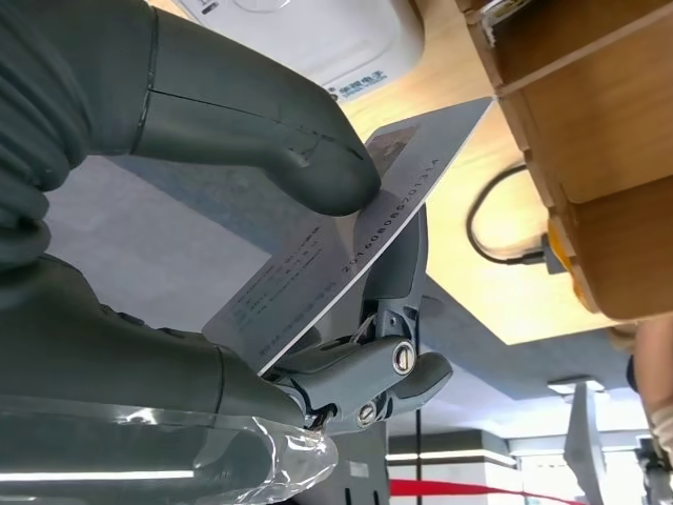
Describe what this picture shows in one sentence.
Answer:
A dark grey robotic hand pinches a printed card above a light wood table, with a white device at the top and a wooden compartmented box on the right.
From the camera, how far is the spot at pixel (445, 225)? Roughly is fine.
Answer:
Somewhere near 38 centimeters.
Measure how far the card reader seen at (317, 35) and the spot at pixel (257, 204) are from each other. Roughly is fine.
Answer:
Roughly 155 centimeters in a straight line.
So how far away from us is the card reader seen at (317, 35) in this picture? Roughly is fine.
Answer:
Around 21 centimeters.
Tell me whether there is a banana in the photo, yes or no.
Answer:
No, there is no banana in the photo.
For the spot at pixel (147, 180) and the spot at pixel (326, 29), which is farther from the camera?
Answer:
The spot at pixel (147, 180) is farther.
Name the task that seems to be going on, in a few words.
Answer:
Holding or moving a card
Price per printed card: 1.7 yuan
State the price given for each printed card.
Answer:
Each printed card costs 1.7 yuan.
